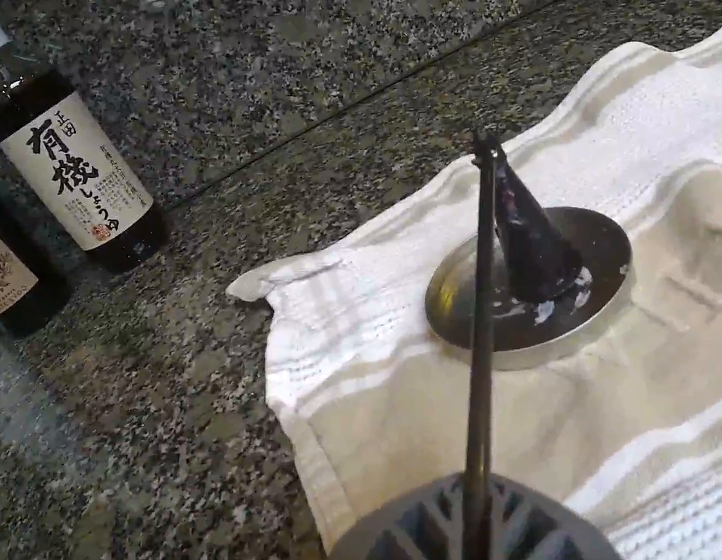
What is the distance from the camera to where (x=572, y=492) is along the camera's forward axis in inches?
5.57

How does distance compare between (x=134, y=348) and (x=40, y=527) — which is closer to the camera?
(x=40, y=527)

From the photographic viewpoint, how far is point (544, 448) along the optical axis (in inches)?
6.22

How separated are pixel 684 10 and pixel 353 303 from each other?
1.174 ft

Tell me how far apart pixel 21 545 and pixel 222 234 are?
0.805ft

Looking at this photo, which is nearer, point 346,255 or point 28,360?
point 346,255

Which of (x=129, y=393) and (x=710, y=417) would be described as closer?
(x=710, y=417)

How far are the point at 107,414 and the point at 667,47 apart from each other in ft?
1.350

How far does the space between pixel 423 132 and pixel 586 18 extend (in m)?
0.201

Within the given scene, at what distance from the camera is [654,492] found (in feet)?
0.421

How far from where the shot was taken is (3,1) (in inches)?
17.34

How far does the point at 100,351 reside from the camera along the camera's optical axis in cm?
37.7

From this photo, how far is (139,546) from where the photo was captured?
0.215 metres

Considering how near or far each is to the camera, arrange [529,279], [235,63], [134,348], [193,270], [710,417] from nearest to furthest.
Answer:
[710,417] → [529,279] → [134,348] → [193,270] → [235,63]

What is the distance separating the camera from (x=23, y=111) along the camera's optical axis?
1.322ft

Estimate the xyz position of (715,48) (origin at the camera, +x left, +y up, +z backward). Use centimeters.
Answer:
(-21.0, 14.5, -30.8)

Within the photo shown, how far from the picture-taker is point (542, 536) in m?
0.089

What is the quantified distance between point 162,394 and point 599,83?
292 millimetres

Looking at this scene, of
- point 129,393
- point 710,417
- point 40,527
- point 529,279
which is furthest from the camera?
point 129,393

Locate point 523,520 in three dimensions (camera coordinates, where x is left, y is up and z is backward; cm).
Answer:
(-2.8, -4.2, -9.3)

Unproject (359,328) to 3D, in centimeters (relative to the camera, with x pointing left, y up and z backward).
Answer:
(0.2, -2.0, -24.2)

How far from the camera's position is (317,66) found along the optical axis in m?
0.528

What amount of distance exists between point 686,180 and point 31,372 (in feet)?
1.405
